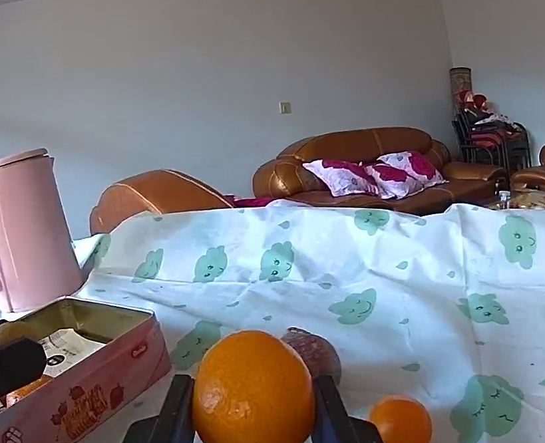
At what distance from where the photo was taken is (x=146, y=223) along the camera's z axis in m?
0.605

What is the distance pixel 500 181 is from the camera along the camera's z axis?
3.219m

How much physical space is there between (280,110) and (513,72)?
9.036 feet

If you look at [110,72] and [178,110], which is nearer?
[110,72]

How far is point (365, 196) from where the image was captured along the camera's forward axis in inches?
99.48

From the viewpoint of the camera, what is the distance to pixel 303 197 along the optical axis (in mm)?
2573

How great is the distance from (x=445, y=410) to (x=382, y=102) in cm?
383.4

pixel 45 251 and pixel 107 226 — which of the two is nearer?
pixel 45 251

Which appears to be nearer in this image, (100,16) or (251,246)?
(251,246)

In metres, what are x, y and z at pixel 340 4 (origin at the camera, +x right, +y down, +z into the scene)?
(0.639, -2.022, 3.378)

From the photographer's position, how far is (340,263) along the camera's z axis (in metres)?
0.466

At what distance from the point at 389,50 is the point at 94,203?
308.9 cm

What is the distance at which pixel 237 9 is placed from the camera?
111.94 inches

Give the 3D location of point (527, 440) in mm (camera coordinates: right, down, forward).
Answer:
(144, 113, 169)

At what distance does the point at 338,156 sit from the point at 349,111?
2.227 ft

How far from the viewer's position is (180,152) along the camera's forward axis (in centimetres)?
269.8

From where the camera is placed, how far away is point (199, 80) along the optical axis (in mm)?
2732
